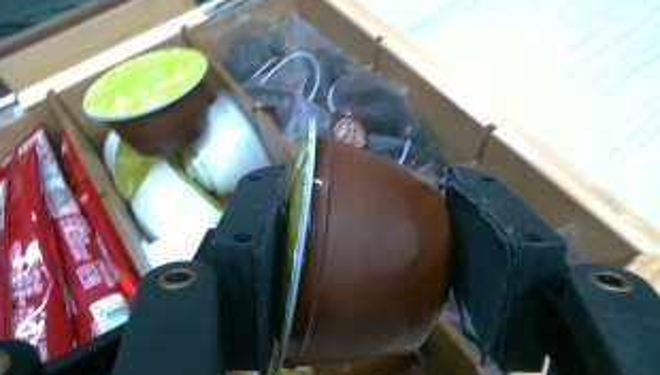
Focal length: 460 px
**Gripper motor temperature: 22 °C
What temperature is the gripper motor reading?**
22 °C

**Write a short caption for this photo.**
Gripper holding a brown capsule over a divided box

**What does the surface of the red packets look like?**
The red packets are shiny and wrinkled, with pale printing on them.

**Tell me if the spot at (465, 24) is nearer to the camera than 20 cm. True or false?**
false

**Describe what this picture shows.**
A black gripper holds a brown capsule above a divided wooden box containing more capsules, red packets and clear-wrapped items with white strings.

**how far apart the spot at (499, 171) and the wooden box at (609, 239)
Answer in centimeters.**
4.8 cm

**hey which is further back, the spot at (352, 180) or the spot at (499, 171)**
the spot at (499, 171)

**For this image, is the wooden box at (609, 239) less than 30 cm away from the camera? True or false?**
true

